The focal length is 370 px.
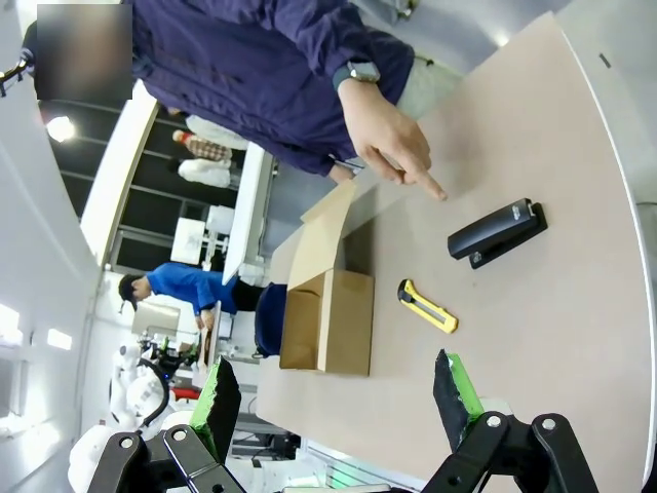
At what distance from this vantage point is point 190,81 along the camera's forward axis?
71.4 centimetres

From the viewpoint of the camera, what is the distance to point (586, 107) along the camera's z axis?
32.3 centimetres

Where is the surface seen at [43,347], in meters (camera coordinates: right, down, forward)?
(-3.048, 0.992, 3.074)

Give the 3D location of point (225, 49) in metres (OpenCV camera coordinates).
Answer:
(-0.207, -0.408, 0.649)

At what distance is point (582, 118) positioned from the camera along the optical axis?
1.076 ft

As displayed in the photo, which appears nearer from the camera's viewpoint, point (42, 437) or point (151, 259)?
point (42, 437)

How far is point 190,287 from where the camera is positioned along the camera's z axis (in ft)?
7.746

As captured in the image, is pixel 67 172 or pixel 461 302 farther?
pixel 67 172

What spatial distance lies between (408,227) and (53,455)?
495.9 cm

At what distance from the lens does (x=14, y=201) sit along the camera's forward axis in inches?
81.46

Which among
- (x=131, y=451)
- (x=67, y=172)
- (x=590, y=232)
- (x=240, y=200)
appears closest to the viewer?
(x=131, y=451)

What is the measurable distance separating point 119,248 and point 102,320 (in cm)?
131.7

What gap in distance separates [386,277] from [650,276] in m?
0.446

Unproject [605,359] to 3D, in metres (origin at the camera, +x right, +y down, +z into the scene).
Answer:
(0.253, 0.096, 0.266)

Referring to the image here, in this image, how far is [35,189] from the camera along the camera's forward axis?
2408mm

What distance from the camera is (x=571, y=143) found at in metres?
0.343

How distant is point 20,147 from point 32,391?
94.09 inches

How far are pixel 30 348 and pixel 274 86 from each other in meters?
3.605

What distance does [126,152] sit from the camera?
606.2cm

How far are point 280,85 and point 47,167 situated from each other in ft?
9.921

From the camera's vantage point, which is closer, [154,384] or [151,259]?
[154,384]

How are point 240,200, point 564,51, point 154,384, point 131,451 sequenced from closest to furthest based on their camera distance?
point 131,451, point 564,51, point 154,384, point 240,200

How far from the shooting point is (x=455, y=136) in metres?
0.540
